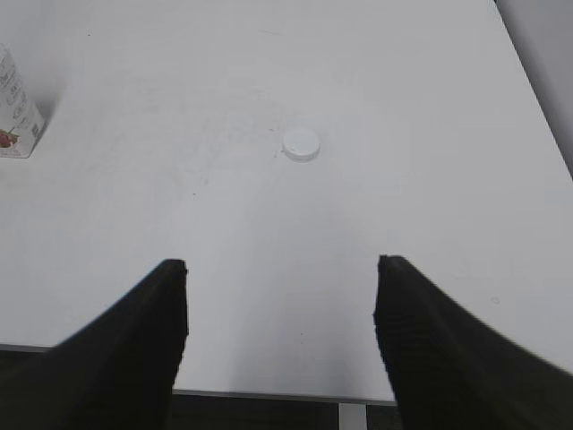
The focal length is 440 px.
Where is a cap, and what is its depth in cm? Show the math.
Location: (301, 142)
Endpoints: (282, 145), (320, 145)
Size in the image = 320 - 282 = 38 px
True size ≈ 4.0 cm
Depth = focal length × true size / size in the image = 440 × 4.0 / 38 = 46.3 cm
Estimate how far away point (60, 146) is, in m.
0.452
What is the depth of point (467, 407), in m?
0.068
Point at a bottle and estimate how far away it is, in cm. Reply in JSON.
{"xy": [15, 111], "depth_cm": 41.3}
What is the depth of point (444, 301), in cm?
9.3
